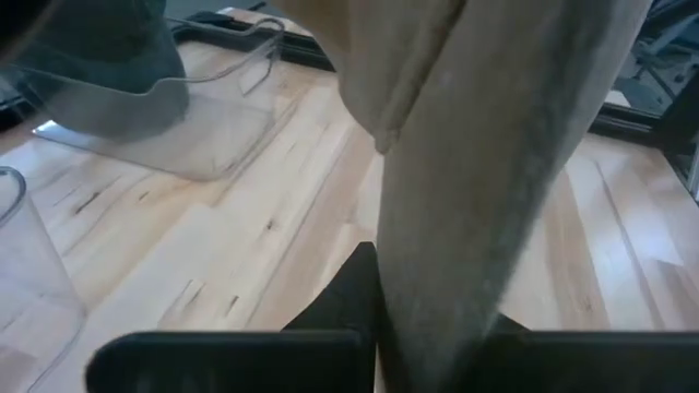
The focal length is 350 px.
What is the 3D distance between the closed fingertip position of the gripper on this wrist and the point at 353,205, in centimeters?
22.5

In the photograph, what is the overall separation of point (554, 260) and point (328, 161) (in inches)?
9.28

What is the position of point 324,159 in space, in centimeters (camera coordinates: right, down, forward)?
(-2.9, -4.3, 38.1)

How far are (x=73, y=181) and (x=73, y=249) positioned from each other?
85 mm

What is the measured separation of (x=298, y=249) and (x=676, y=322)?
12.01 inches

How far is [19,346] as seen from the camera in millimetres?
211

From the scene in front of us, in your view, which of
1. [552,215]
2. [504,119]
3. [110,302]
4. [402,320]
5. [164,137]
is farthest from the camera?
[552,215]

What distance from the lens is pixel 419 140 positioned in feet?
0.220

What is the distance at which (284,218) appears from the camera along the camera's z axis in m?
0.312

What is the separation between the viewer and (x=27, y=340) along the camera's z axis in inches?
8.44

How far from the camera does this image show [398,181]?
76 millimetres

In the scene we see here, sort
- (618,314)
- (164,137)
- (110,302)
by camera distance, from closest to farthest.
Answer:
(110,302) < (618,314) < (164,137)

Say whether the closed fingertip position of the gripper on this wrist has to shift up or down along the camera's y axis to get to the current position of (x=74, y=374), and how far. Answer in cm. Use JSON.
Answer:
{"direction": "down", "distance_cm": 8.3}

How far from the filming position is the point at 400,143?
0.244 feet

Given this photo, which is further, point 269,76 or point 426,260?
point 269,76

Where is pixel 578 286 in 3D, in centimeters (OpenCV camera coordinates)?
(18.9, 7.2, 29.2)

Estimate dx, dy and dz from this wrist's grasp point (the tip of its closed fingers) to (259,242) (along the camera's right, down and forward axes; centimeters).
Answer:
(-8.6, 1.6, 18.0)

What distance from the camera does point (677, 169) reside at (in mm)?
443

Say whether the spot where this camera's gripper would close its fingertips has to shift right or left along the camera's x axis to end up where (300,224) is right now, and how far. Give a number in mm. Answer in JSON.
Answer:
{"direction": "left", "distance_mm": 54}

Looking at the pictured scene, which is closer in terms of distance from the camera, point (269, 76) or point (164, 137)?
point (164, 137)

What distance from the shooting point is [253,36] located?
1.917ft

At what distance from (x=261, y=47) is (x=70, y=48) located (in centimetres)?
15.6

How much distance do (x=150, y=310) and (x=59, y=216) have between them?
129 mm

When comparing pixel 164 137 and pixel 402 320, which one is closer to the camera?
pixel 402 320

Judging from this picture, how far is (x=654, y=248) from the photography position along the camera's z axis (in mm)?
336

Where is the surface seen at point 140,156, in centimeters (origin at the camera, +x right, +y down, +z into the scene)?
(-20.7, -4.2, 34.4)
